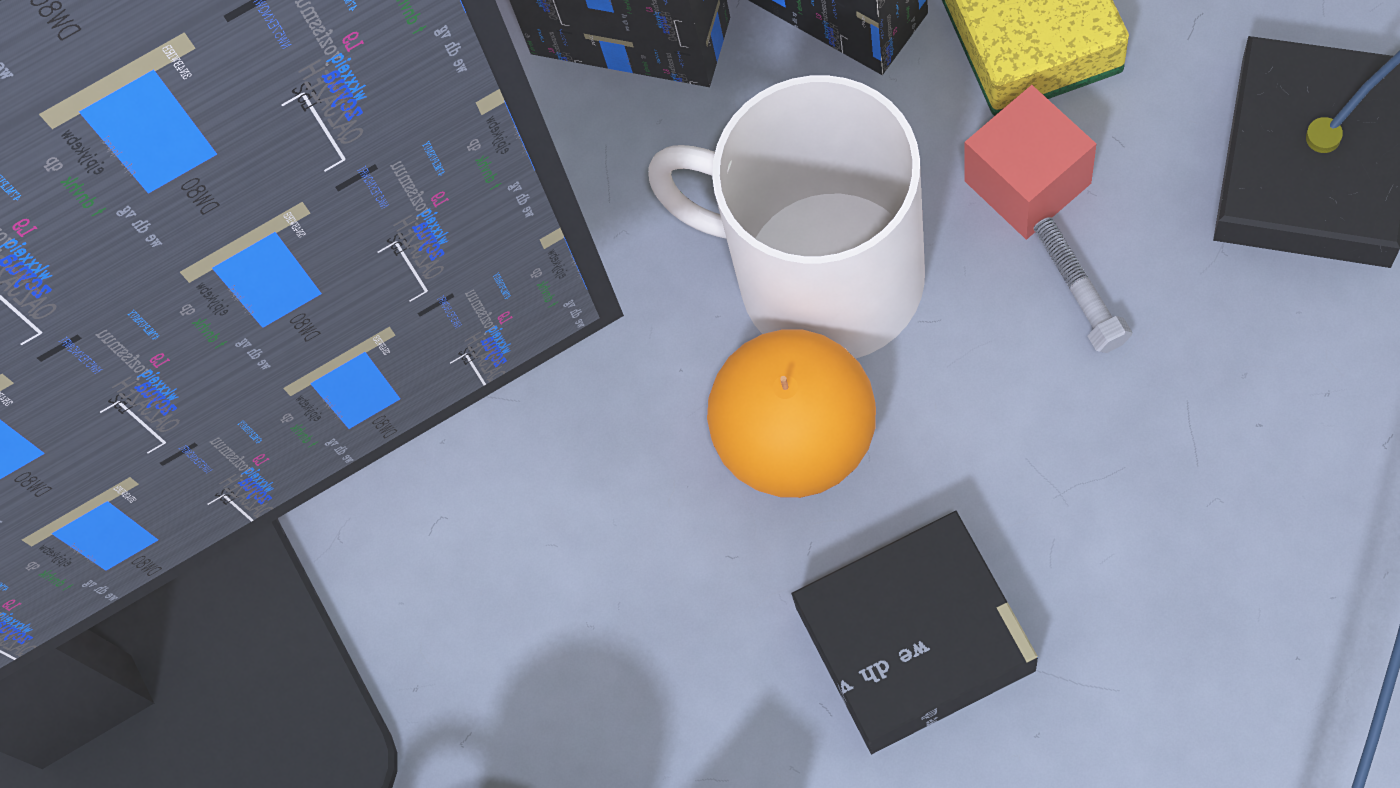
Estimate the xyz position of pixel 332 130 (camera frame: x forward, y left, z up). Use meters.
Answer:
(0.596, 0.104, 0.075)

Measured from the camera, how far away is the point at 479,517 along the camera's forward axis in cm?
93.2

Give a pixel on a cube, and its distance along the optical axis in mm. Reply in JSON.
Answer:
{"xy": [1029, 161], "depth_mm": 914}

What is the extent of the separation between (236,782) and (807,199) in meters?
0.360

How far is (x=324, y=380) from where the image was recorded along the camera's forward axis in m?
0.720

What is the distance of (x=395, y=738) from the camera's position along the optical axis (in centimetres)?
90.2

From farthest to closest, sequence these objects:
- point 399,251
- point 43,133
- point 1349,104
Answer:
1. point 1349,104
2. point 399,251
3. point 43,133

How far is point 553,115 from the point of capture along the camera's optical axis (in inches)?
39.19

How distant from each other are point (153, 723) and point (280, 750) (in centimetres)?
5.9

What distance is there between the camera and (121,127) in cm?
54.4

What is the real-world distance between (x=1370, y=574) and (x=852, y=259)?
0.258m

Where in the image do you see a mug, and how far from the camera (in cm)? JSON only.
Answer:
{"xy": [814, 201], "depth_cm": 96.0}

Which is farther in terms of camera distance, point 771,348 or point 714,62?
point 714,62

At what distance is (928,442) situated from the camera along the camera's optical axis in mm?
919

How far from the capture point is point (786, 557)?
90.9 centimetres

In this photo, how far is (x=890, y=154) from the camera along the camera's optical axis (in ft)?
2.928

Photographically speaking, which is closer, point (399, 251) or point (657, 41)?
point (399, 251)

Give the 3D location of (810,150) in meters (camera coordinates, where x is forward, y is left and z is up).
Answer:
(0.918, -0.048, 0.106)

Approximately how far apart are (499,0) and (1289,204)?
386 mm
